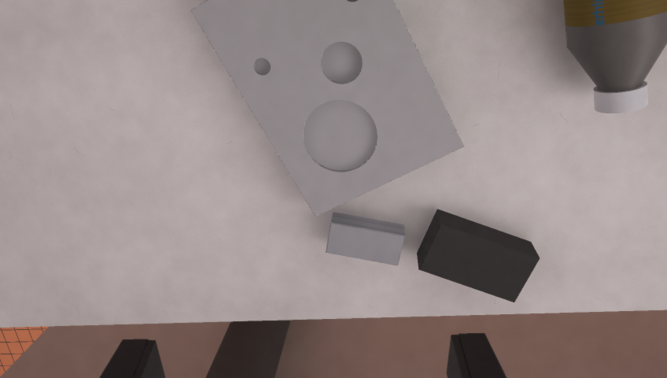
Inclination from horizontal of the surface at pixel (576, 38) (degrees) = 71
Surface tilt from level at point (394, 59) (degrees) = 0
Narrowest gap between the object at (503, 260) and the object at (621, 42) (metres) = 0.11
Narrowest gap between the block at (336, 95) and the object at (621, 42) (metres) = 0.08
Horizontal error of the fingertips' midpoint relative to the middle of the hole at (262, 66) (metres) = 0.07
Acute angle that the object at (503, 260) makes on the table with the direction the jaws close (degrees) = 20
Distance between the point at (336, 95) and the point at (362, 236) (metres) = 0.11
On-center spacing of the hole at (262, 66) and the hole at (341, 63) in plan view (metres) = 0.05
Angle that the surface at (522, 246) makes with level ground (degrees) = 90
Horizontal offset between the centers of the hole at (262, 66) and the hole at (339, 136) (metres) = 0.07
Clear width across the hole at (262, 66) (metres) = 0.01
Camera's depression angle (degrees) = 67
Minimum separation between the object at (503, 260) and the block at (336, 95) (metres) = 0.04
